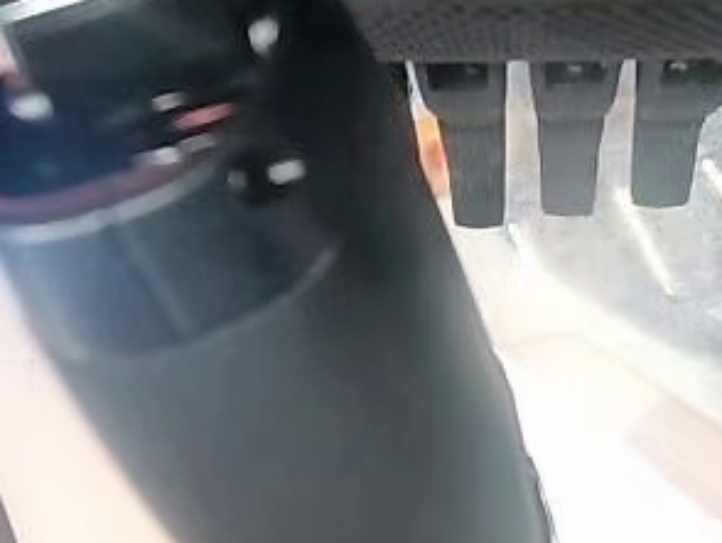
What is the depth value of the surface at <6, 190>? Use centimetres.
~5.9 centimetres
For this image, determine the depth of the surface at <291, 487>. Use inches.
~2.9 inches
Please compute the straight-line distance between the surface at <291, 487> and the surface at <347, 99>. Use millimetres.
~37 millimetres
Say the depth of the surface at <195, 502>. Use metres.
~0.074 metres
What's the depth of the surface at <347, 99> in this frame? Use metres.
~0.067 metres
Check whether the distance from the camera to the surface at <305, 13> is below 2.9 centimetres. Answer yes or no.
No
